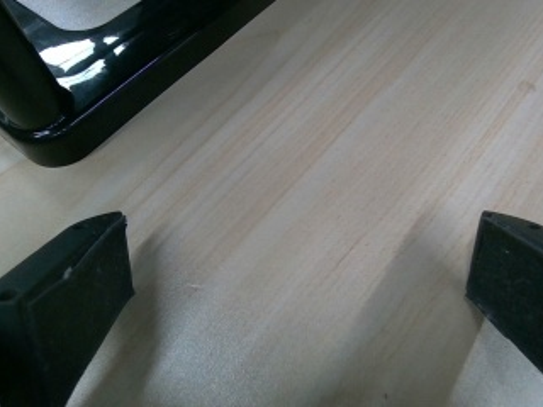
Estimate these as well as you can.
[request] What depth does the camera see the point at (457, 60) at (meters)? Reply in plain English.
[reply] Along the camera's viewing axis, the point at (457, 60) is 0.140 meters out.
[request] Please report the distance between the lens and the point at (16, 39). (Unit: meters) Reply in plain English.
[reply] The point at (16, 39) sits 0.086 meters from the camera.
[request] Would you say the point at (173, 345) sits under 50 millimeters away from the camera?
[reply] no
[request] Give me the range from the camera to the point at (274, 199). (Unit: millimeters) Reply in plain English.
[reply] From the viewpoint of this photo, the point at (274, 199) is 110 millimeters away.
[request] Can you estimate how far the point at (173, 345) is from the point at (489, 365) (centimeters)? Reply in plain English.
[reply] As the crow flies, the point at (489, 365) to the point at (173, 345) is 7.8 centimeters.
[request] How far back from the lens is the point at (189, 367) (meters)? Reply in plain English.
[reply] From the lens, the point at (189, 367) is about 0.089 meters away.
